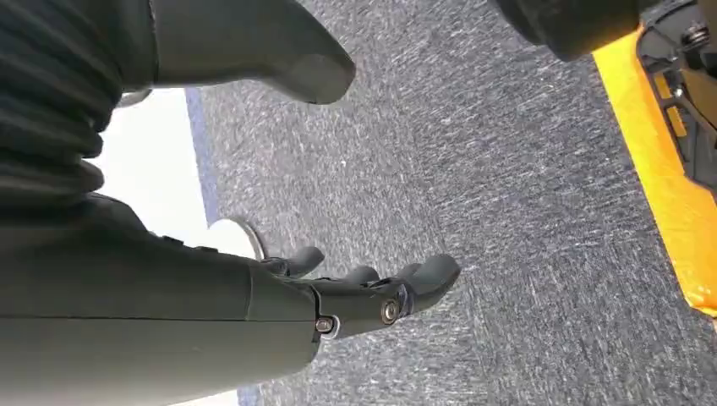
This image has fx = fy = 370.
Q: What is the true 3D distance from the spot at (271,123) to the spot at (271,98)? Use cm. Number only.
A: 6.9
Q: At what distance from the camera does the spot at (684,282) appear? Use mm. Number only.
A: 475
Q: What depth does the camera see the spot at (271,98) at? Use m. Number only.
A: 1.035
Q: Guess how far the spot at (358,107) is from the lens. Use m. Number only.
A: 0.829
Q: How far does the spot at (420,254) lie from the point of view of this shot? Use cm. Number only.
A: 73.9
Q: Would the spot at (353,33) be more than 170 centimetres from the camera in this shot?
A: no
